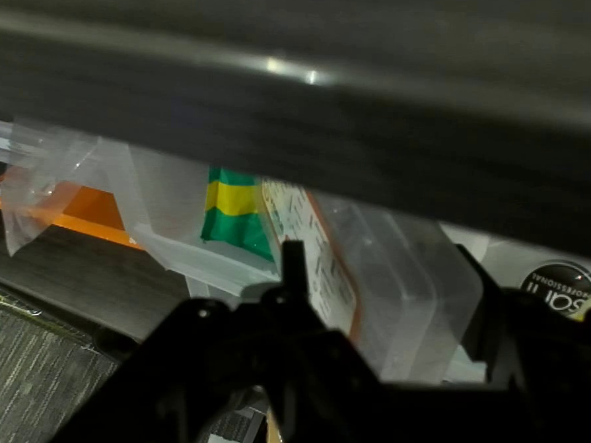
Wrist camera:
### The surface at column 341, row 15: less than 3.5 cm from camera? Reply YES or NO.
NO

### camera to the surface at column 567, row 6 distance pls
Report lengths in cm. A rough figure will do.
6 cm from the camera.

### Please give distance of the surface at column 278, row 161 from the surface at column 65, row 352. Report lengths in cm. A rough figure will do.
It's about 200 cm.

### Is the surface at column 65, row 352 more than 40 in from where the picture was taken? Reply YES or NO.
YES

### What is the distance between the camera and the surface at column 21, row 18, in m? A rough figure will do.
Looks like 0.07 m.

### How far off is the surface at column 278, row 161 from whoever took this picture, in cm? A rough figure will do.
It's 7 cm away.

